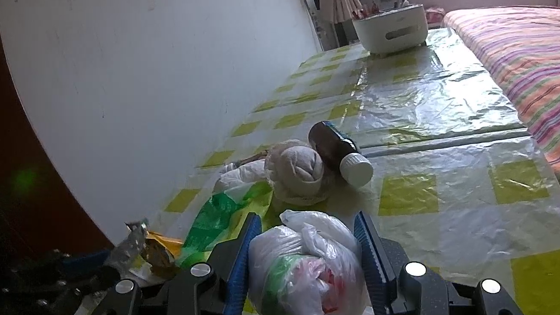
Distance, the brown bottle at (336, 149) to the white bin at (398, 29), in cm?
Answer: around 51 centimetres
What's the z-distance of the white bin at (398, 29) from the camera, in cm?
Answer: around 61 centimetres
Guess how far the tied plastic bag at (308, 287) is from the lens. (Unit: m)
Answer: around 0.08 metres
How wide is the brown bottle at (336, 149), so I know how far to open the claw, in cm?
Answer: around 4 centimetres
